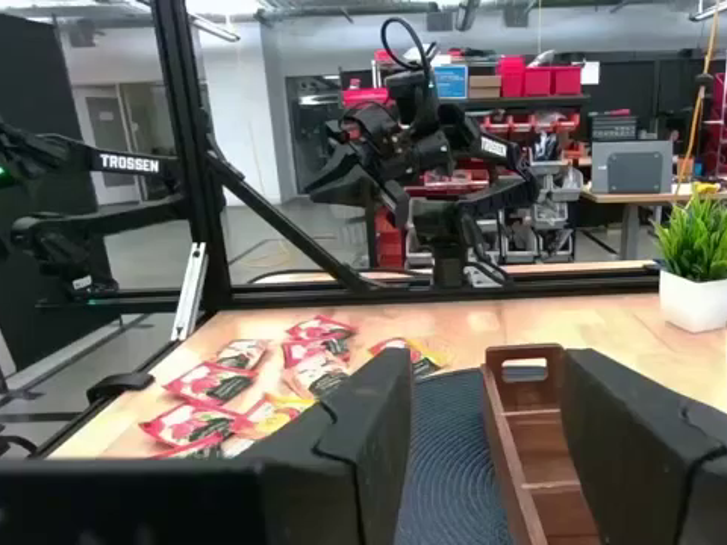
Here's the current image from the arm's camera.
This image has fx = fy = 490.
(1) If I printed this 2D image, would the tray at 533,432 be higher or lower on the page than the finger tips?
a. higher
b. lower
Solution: b
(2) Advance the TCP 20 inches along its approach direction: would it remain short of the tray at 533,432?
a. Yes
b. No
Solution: b
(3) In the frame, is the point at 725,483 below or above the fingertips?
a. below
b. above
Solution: a
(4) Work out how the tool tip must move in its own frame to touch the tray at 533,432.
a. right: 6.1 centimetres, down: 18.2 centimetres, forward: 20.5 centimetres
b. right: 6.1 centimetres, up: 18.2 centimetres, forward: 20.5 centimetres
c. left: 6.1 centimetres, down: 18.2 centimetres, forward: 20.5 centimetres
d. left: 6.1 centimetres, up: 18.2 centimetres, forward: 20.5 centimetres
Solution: a
